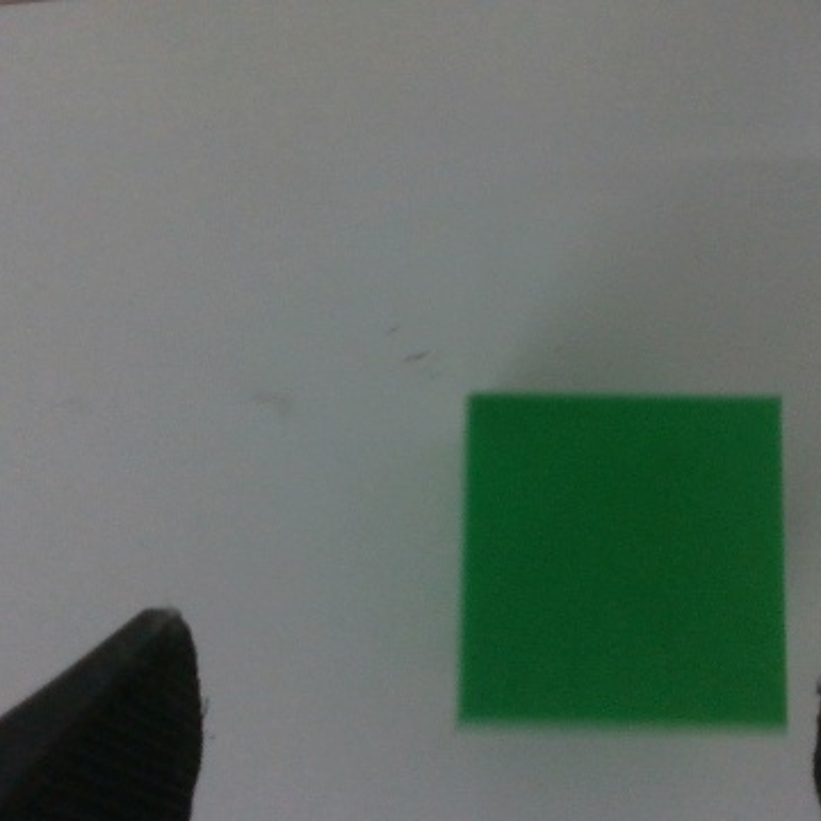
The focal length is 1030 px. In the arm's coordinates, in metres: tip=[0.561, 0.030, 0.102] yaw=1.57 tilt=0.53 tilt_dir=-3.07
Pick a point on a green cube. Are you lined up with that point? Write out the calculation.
Green cube: at (623, 486)
Where the gripper would land: (508, 660)
Offset right in the image ≈ 0.018 m
Offset up in the image ≈ 0.027 m
Image right, in the arm's axes = (cos(yaw), sin(yaw)) = (cos(1.57), sin(1.57)) = (0.001, 1.000)
Image up, in the arm's axes = (-sin(yaw), cos(yaw)) = (-1.000, 0.001)
Move = offset right * image right + offset up * image up = 0.018 * (0.001, 1.000) + 0.027 * (-1.000, 0.001) = (-0.027, 0.018) m
Goal = tip + move = (0.561, 0.030) + (-0.027, 0.018) = (0.534, 0.048) m
Distance to move = sqrt((-0.027)^2 + 0.018^2) = 0.032 m
Lined up (within 0.02 m)? 0.032 >= 0.02, so no
